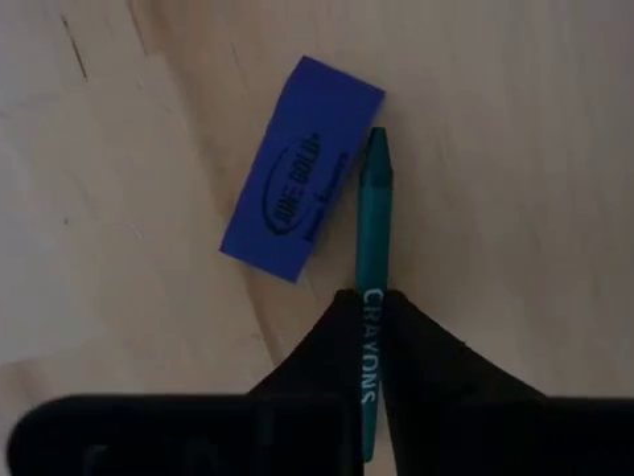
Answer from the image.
[request] If the gripper fingers can only open to 0.04m, is the blue eraser at pixel 326,107 narrow enough to fit between them?
A) No
B) Yes
[reply] B) Yes
[request] how far and which way, in camera directions (left/right, up/down, forward/back), is the teal crayon at pixel 377,171 from the blue eraser at pixel 326,107?
[reply] 0.010m to the right, then 0.011m down, then 0.003m forward
